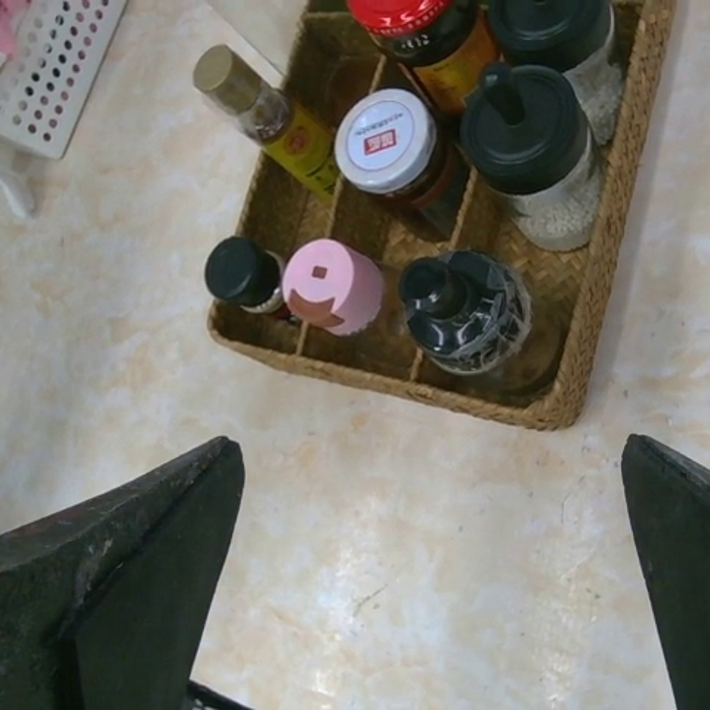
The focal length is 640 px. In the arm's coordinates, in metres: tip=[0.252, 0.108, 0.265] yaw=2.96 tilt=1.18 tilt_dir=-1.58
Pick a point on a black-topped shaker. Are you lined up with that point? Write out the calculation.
Black-topped shaker: pixel (465, 311)
Where the gripper would land if lowered vertically: (603, 504)
Offset right in the image ≈ -0.041 m
Offset up in the image ≈ 0.084 m
Image right, in the arm's axes = (cos(yaw), sin(yaw)) = (cos(2.96), sin(2.96)) = (-0.984, 0.181)
Image up, in the arm's axes = (-sin(yaw), cos(yaw)) = (-0.181, -0.984)
Move = offset right × image right + offset up × image up = -0.041 × (-0.984, 0.181) + 0.084 × (-0.181, -0.984) = (0.025, -0.090) m
Goal = tip + move = (0.252, 0.108) + (0.025, -0.090) = (0.277, 0.018) m
Distance to move = √(0.025² + (-0.090)²) = 0.093 m
Lined up (within 0.02 m)? 0.093 ≥ 0.02, so no
